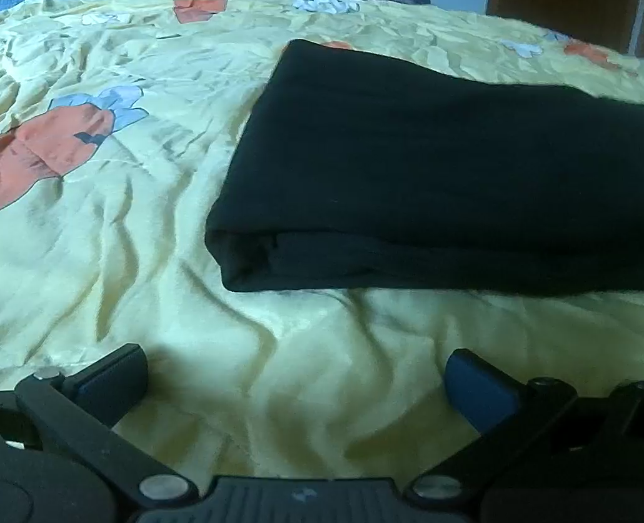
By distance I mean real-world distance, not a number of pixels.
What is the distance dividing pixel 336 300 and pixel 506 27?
25.12 inches

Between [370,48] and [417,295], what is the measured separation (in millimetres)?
350

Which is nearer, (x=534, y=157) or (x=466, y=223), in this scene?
(x=466, y=223)

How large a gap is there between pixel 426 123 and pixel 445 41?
337 mm

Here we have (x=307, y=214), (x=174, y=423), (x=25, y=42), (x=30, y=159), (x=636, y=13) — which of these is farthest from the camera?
(x=636, y=13)

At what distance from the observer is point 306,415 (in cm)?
13.3

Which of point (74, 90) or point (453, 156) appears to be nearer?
point (453, 156)

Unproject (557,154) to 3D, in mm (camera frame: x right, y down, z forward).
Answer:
(129, -57, 226)

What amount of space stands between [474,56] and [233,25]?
0.925ft

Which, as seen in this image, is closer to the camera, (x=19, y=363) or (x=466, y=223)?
(x=19, y=363)

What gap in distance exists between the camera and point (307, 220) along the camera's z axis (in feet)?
0.539

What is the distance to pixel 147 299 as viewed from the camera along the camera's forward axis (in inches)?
6.50

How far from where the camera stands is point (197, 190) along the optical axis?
8.73 inches

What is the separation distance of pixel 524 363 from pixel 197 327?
0.116 metres

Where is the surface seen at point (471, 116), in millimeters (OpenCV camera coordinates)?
(86, -82, 246)

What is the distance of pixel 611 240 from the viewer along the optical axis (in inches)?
6.91

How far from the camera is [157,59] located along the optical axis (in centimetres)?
38.6

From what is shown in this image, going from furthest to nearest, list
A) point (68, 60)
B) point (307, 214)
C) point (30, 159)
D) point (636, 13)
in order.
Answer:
point (636, 13), point (68, 60), point (30, 159), point (307, 214)

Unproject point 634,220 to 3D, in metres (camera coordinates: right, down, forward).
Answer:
(0.145, -0.017, 0.179)

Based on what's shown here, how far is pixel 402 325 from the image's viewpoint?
0.162 meters

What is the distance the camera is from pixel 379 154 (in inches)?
8.09

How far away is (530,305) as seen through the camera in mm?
172

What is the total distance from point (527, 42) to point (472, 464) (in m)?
0.638
